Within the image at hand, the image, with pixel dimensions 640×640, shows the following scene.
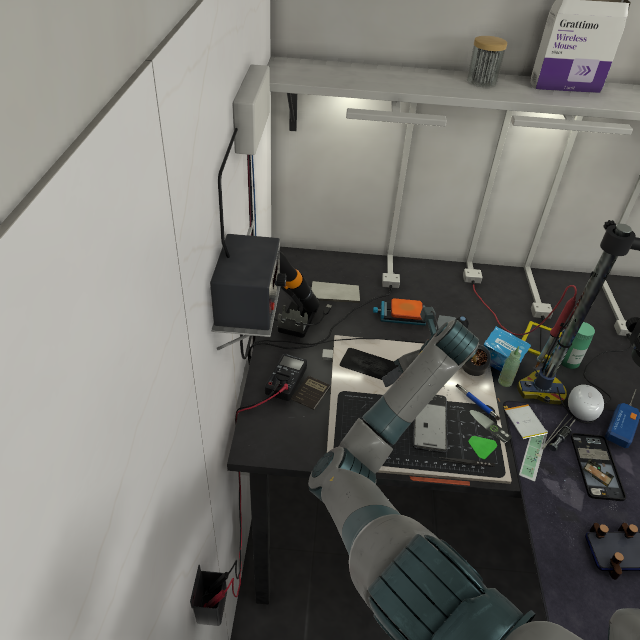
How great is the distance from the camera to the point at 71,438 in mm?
506

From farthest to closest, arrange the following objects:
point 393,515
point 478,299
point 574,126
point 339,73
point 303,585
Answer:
point 303,585, point 478,299, point 339,73, point 574,126, point 393,515

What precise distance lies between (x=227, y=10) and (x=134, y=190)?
1.671 ft

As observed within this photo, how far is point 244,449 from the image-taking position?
50.58 inches

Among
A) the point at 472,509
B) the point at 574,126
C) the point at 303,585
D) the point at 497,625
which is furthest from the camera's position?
the point at 472,509

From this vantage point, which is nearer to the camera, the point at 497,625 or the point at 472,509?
the point at 497,625

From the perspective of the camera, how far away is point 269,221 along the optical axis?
5.766 ft

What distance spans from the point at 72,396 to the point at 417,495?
1758mm

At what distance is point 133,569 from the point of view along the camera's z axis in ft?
2.345

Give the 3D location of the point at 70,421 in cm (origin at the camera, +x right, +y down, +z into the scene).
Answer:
(-21.0, 8.5, 50.1)

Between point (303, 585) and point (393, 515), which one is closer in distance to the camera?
point (393, 515)

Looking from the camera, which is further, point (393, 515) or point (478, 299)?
point (478, 299)

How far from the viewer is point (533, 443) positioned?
4.367 ft

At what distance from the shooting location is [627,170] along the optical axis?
1610 millimetres

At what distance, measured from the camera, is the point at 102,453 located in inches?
22.85

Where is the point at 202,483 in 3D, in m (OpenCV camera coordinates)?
(-0.216, 0.300, 1.092)

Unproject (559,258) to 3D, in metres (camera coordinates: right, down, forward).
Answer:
(0.730, -0.187, 1.813)

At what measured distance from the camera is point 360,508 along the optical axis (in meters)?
0.858

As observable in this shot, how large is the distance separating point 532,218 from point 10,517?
161.5 centimetres

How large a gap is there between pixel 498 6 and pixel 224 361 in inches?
40.23

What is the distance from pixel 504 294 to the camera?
68.33 inches

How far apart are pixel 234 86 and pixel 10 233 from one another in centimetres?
77.4

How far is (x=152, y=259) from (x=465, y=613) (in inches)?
20.01
